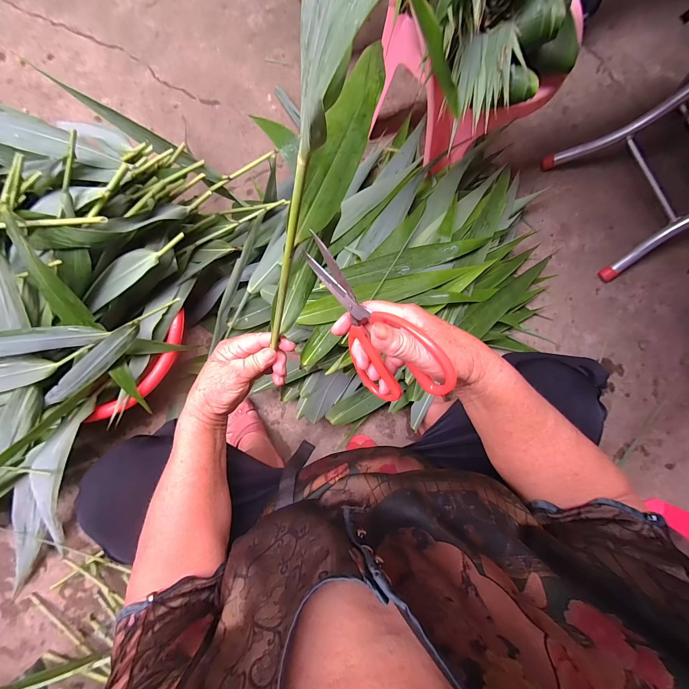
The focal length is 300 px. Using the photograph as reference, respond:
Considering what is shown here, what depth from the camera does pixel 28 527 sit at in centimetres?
69.1

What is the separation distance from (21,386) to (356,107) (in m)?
0.773

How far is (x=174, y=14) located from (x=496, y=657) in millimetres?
1507

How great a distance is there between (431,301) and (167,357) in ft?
1.938

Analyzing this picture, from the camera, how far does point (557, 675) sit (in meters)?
0.150

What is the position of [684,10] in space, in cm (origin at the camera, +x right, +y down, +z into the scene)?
(96.8, -95.0, 84.4)

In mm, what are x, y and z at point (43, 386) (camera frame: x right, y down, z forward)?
(-609, 84, 601)

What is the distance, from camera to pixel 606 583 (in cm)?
19.2

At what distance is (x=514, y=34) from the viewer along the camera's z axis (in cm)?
44.4

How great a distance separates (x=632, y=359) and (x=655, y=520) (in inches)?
30.09

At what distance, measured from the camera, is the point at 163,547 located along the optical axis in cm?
30.2

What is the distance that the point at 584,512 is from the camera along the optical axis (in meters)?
0.265

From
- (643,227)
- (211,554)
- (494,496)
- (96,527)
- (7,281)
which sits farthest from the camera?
(643,227)

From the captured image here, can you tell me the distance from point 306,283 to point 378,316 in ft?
0.452

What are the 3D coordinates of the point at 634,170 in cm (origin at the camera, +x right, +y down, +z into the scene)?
(75.1, -45.1, 76.9)

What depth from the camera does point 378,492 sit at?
11.92 inches

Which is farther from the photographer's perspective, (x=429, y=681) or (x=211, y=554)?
(x=211, y=554)

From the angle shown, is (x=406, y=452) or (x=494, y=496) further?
(x=406, y=452)

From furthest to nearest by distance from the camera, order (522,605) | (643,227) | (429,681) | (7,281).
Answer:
(643,227), (7,281), (522,605), (429,681)

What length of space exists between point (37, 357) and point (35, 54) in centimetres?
98.4

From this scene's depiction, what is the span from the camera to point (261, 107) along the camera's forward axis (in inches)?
34.51

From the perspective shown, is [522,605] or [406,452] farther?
[406,452]

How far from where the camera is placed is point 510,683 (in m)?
0.149
